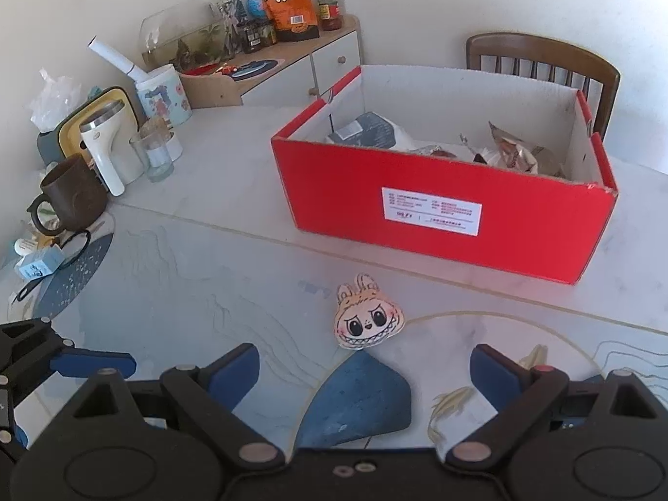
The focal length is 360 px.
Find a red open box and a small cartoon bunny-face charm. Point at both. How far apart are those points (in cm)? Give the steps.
Red open box: pixel (442, 218), depth: about 28.3 cm
Small cartoon bunny-face charm: pixel (368, 325), depth: about 25.7 cm
Difference across the image: about 9.9 cm
Depth difference = 28.3 - 25.7 = 2.6 cm
Total distance = sqrt(difference across the image^2 + depth difference^2) = sqrt(9.9^2 + 2.6^2) = 10.2 cm
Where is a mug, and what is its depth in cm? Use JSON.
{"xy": [73, 197], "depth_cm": 40.2}
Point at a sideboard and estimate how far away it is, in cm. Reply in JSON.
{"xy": [278, 62], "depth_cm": 74.6}
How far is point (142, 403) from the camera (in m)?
0.070
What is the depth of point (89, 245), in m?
0.410
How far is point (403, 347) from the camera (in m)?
0.268
